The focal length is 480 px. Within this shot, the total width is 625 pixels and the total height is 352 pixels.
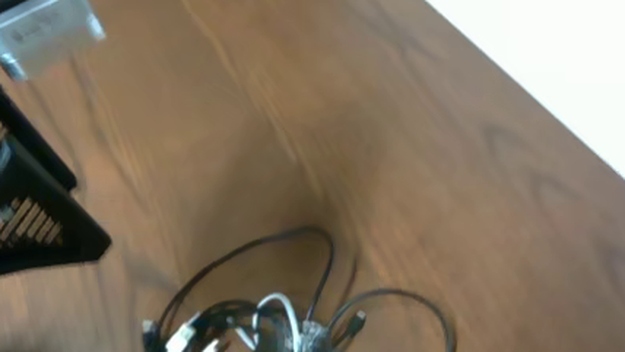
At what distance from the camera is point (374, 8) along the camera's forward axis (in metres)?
0.764

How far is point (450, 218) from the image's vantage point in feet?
1.812

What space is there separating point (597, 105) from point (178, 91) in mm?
528

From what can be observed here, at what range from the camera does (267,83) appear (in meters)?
0.652

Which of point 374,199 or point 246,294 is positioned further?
point 374,199

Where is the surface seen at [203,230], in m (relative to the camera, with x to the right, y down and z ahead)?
(-0.121, 0.060, 0.516)

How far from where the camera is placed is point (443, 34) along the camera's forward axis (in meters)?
0.740

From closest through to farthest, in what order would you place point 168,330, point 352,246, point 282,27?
point 168,330 → point 352,246 → point 282,27

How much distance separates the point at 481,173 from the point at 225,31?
41.1cm

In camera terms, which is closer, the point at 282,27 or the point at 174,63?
the point at 174,63

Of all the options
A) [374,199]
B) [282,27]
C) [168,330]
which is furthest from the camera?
[282,27]

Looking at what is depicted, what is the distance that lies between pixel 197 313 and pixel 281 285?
8.9 centimetres

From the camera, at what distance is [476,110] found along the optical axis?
654mm

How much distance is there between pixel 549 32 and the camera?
0.627 metres

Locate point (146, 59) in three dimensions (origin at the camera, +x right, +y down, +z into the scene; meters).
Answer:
(-0.234, -0.164, 0.662)

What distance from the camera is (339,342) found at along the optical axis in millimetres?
459

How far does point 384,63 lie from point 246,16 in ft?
0.731

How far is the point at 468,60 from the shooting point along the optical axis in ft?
2.327

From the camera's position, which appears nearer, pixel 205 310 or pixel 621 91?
pixel 205 310

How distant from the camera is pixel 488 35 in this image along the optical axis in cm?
71.2

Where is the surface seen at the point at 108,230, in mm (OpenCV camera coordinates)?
(-225, 60, 506)

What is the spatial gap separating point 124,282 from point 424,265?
31.7 cm

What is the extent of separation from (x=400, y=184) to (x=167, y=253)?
11.07 inches
